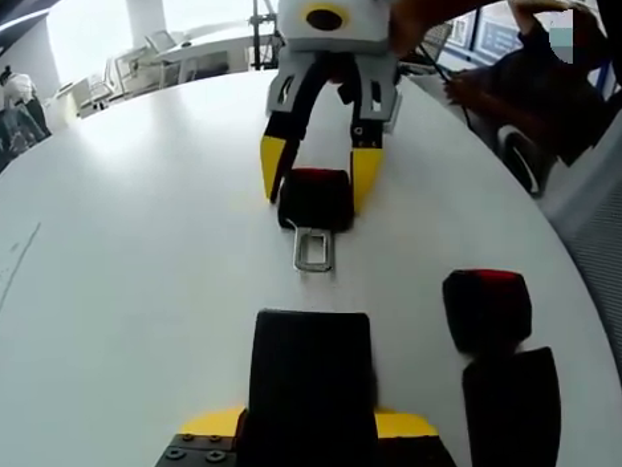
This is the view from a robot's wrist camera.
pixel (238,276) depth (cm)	17
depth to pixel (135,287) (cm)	16
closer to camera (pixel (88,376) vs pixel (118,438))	pixel (118,438)
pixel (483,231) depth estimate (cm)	20
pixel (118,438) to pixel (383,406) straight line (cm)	14
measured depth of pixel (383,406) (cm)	11
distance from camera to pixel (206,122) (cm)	33
